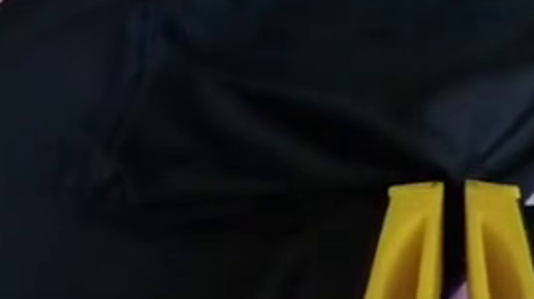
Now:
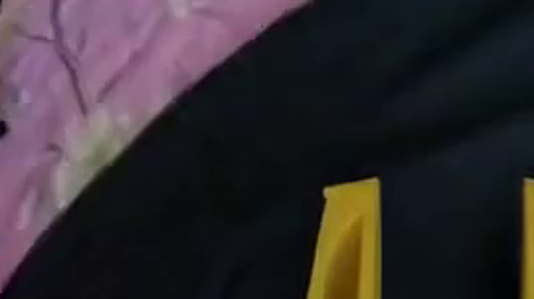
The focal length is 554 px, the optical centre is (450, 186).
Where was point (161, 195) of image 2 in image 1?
[17, 14]
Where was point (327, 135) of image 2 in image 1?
out of view
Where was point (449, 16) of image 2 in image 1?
out of view
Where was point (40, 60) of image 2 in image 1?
out of view
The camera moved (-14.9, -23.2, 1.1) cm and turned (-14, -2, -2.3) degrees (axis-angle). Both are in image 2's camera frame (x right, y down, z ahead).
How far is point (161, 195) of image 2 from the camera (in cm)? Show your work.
Match in image 1: (17, 14)
Lens distortion: too large to triangulate
Estimated depth ~ 30.0 cm
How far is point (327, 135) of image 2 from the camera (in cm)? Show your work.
Match in image 1: out of view, so can't triangulate
Estimated depth ~ 30.3 cm
